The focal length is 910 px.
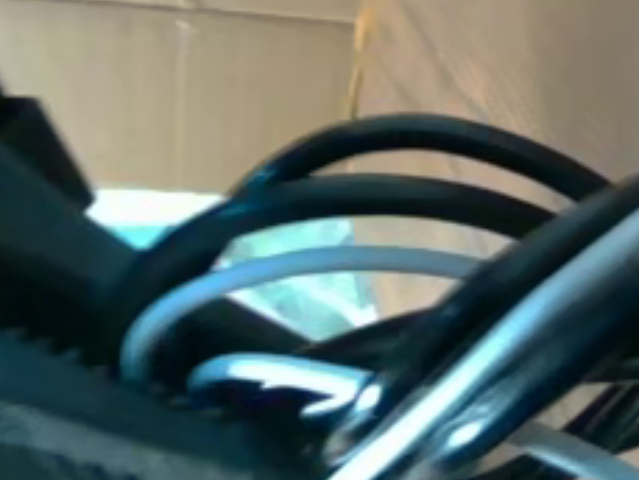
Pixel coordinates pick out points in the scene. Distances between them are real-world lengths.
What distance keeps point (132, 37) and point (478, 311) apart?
829 millimetres

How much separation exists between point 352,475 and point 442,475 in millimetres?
11

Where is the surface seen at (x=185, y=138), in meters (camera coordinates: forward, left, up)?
(0.931, 0.132, 0.101)

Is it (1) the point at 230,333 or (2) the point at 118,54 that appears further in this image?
(2) the point at 118,54

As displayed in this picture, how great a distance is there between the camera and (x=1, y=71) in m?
0.879

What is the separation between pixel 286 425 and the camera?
11.0 cm

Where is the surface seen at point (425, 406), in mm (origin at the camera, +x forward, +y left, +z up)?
(92, -11, -17)

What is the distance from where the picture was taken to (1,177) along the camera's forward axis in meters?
0.131

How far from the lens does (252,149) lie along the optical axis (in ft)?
3.094

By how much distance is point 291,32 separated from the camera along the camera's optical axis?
0.883m

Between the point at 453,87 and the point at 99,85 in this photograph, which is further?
the point at 99,85

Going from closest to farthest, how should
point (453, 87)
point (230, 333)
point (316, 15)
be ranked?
point (230, 333)
point (453, 87)
point (316, 15)

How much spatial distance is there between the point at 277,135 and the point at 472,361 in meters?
0.859

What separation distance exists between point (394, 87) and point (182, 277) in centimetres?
68.0

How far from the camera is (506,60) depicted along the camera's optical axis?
1.653 feet

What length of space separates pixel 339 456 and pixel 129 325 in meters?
0.031

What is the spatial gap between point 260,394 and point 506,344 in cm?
3.5

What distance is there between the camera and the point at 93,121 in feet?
2.993

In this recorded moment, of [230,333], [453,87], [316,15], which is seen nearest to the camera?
[230,333]

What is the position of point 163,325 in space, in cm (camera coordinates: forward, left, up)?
(11.0, 1.8, -1.0)

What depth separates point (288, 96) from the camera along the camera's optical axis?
0.917m

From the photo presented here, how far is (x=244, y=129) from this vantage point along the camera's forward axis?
3.054 feet
